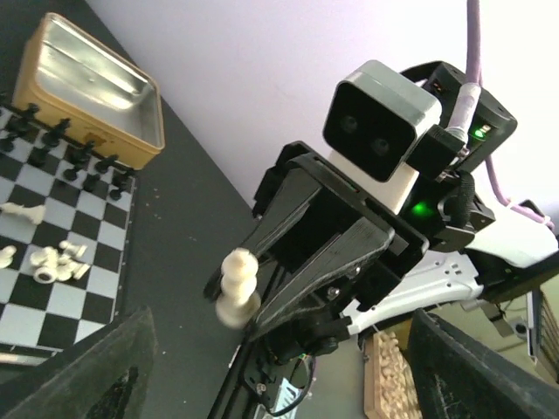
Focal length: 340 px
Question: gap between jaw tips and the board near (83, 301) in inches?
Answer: around 12.8 in

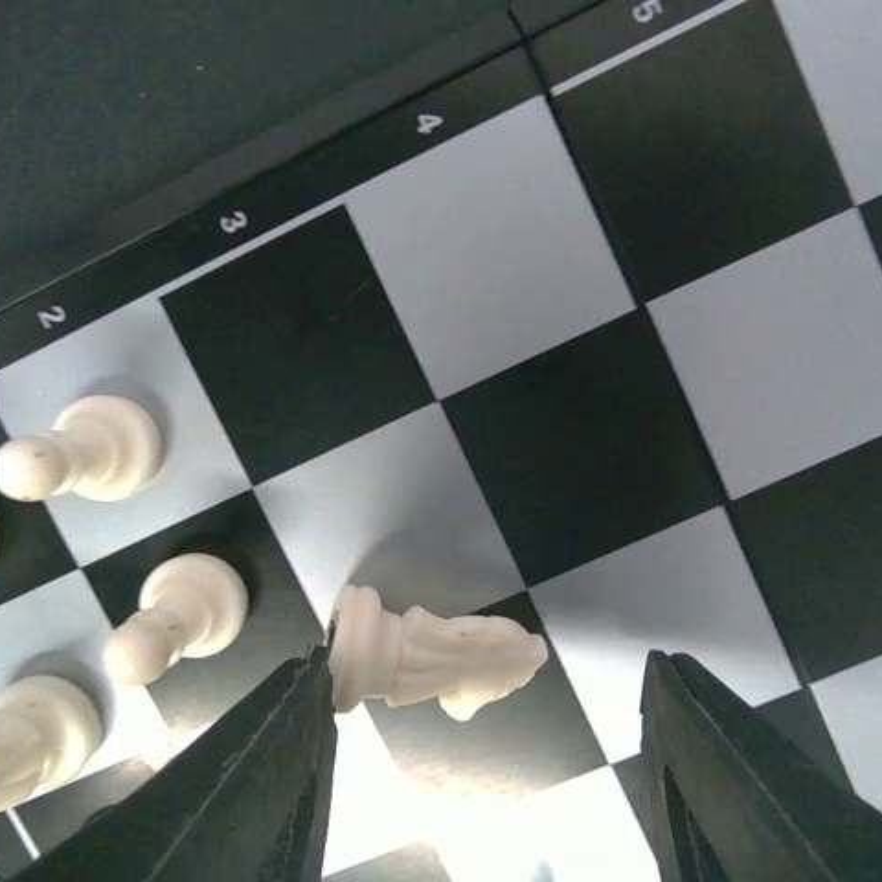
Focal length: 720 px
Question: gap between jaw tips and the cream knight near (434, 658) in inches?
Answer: around 0.5 in

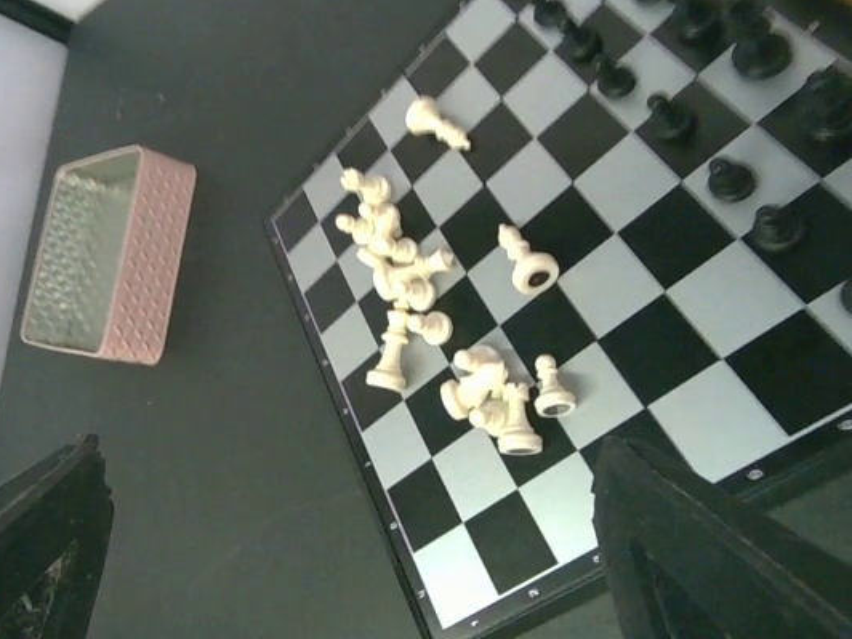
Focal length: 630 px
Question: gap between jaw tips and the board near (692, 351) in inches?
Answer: around 7.3 in

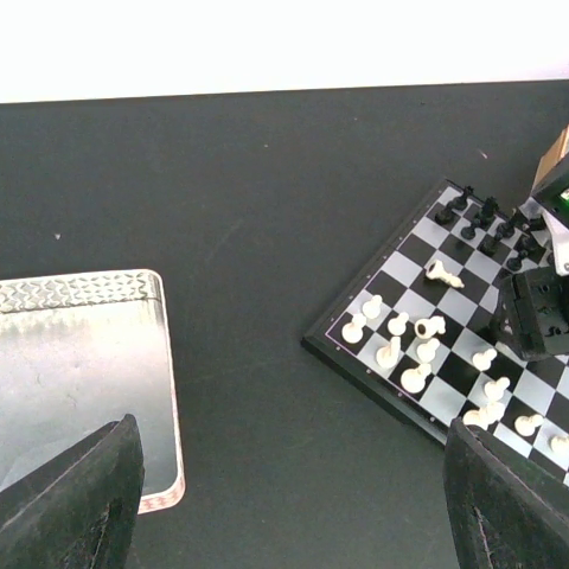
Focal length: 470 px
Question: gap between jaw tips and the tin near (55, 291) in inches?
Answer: around 13.1 in

